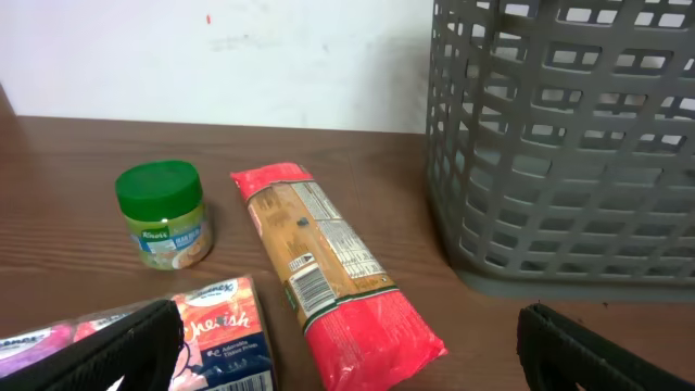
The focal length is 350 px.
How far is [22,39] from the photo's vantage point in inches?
21.28

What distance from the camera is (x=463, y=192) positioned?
0.292m

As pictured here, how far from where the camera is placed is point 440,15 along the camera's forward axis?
32.5 centimetres

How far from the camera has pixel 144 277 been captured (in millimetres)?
315

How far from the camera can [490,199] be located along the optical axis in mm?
266

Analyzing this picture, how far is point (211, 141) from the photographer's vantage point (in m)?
0.555

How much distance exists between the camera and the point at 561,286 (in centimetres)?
30.8

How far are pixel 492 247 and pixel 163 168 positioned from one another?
0.291 metres

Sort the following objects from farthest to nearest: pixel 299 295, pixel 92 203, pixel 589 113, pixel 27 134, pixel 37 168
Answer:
1. pixel 27 134
2. pixel 37 168
3. pixel 92 203
4. pixel 299 295
5. pixel 589 113

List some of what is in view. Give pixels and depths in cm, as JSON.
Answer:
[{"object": "pasta packet", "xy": [331, 273], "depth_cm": 29.0}, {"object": "container", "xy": [565, 163], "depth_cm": 22.5}, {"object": "tissue pack", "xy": [218, 327], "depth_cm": 21.5}, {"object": "jar", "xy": [164, 213], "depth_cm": 28.7}]

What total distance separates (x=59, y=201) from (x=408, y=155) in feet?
1.497

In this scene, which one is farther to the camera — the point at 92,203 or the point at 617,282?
the point at 92,203

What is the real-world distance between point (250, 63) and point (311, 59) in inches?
3.85

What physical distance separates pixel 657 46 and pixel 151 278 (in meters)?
0.392

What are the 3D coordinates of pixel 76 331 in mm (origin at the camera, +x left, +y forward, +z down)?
(163, 208, 81)

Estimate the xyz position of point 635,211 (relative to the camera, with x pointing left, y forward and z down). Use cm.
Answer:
(-20.1, 24.5, 1.1)

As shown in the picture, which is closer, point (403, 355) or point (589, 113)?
point (589, 113)

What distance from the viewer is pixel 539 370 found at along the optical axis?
8.4cm
